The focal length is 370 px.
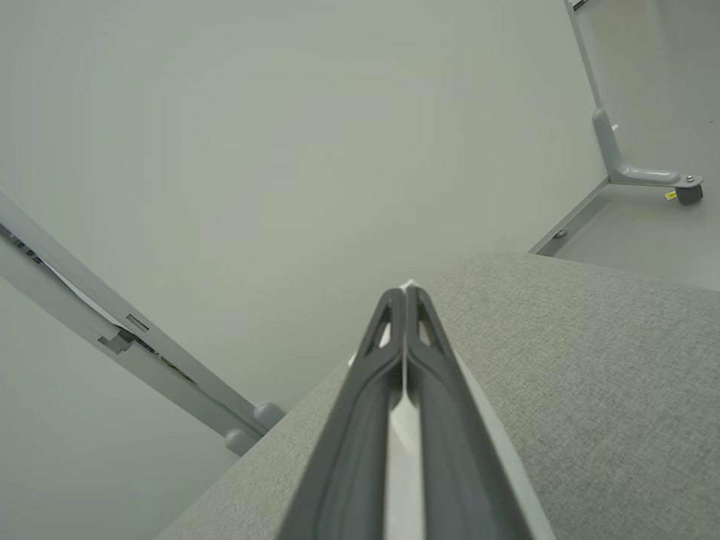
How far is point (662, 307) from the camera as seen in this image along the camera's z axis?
0.747 ft

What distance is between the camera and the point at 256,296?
0.608 metres

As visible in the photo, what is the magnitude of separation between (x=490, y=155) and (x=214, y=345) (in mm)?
601

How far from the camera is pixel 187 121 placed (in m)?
0.513

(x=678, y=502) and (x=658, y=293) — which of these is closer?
(x=678, y=502)

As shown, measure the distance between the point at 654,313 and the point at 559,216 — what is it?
66.5cm

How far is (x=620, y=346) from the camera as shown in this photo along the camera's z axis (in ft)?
0.732

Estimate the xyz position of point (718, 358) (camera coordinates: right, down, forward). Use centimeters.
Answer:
(19.9, 4.9, 18.4)

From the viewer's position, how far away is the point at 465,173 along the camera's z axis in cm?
69.3

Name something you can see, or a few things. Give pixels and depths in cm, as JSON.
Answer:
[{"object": "caster", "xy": [684, 191], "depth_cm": 73.3}]

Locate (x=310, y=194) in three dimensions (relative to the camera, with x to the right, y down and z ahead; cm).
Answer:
(-7.7, -12.1, 59.9)

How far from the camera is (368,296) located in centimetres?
68.1

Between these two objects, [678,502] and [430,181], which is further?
[430,181]

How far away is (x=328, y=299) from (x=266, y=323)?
10.9 cm

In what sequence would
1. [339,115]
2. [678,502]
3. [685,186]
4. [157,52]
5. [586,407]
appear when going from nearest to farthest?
[678,502] < [586,407] < [157,52] < [339,115] < [685,186]

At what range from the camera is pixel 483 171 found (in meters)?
0.706

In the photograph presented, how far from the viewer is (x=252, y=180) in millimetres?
562

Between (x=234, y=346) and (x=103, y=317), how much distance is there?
0.184 metres
